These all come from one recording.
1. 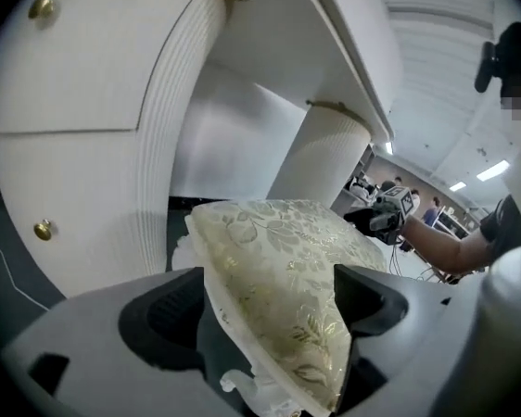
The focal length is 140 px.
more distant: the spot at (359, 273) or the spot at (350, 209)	spot at (350, 209)
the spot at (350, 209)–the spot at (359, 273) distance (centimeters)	129
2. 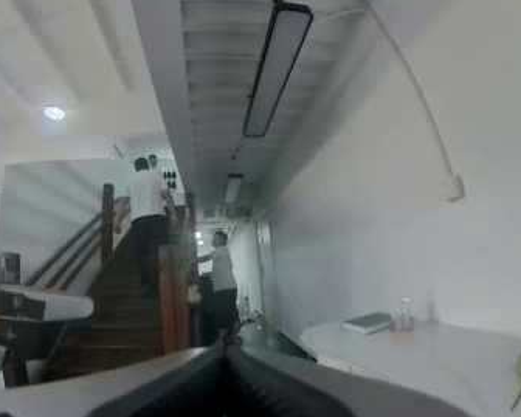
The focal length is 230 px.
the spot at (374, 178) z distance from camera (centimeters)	146
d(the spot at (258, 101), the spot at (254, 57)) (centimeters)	37
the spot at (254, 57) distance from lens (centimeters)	166
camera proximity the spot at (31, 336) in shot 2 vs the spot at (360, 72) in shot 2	spot at (31, 336) in shot 2
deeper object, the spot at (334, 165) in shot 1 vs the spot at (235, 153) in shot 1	spot at (235, 153) in shot 1
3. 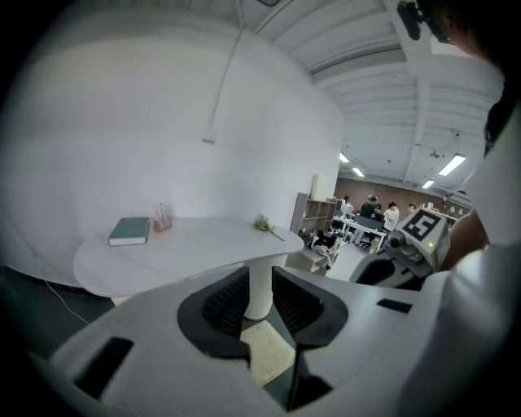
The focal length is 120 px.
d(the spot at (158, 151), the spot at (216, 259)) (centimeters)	77
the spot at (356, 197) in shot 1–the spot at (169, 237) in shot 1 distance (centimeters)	138
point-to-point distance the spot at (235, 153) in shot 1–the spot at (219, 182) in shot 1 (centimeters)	20
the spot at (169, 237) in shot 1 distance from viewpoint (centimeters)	55
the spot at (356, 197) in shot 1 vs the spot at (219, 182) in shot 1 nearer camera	spot at (219, 182) in shot 1
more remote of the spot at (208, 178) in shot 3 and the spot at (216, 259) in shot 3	spot at (208, 178) in shot 3
